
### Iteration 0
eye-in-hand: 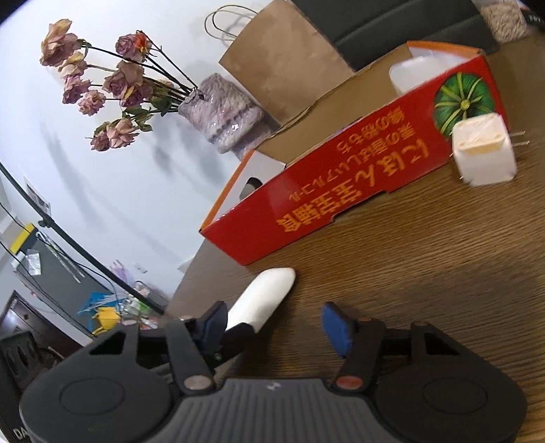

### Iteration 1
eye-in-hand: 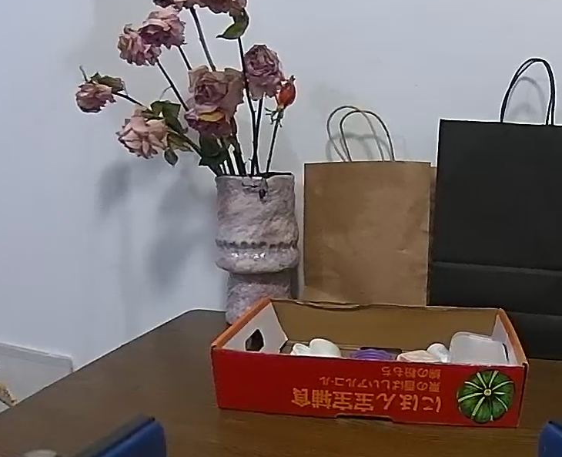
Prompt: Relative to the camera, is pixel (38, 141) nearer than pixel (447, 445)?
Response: no

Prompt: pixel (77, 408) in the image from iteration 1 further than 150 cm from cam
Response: no

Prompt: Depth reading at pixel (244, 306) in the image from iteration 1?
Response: 90.4 cm

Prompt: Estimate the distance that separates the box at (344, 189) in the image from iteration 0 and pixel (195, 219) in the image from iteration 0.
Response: 83.2 cm

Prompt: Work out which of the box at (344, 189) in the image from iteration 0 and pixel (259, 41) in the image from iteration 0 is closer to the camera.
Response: the box at (344, 189) in the image from iteration 0

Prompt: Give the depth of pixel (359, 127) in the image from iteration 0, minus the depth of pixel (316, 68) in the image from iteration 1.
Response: -76.4 cm

